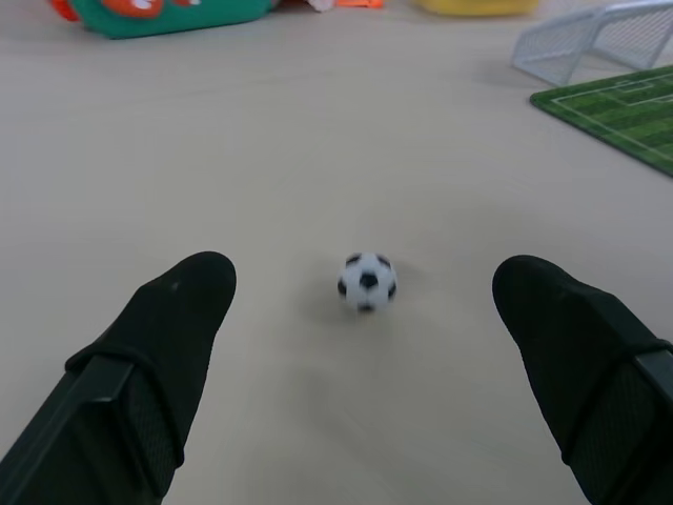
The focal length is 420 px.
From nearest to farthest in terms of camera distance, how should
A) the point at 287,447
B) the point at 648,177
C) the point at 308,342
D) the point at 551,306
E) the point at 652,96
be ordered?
the point at 551,306
the point at 287,447
the point at 308,342
the point at 648,177
the point at 652,96

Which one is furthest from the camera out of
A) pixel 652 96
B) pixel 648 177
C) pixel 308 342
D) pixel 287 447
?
pixel 652 96

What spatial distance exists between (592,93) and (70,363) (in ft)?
1.250

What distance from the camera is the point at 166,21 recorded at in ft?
1.314

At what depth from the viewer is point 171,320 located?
7.3 cm

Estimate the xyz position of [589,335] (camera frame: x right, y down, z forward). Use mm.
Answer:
(44, 14, 71)

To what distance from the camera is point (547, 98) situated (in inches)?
12.13

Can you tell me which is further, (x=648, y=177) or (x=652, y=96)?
(x=652, y=96)

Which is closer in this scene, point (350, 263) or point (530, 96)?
point (350, 263)

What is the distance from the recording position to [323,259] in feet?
0.559

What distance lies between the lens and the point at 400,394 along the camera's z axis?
12.6 centimetres

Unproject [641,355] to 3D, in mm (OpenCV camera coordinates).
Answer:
(47, 15, 62)

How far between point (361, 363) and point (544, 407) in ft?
0.205

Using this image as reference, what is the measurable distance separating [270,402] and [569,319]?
8.1 cm

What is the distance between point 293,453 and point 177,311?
0.181ft

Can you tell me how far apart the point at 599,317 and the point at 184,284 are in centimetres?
7.5

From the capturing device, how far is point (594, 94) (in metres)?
0.319

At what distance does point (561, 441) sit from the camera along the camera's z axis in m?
0.075

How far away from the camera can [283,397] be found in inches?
4.80

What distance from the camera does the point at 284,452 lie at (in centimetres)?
10.6

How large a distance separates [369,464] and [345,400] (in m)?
0.021

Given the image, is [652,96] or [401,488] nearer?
[401,488]

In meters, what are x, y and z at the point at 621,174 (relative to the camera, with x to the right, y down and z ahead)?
(0.161, -0.045, 0.232)
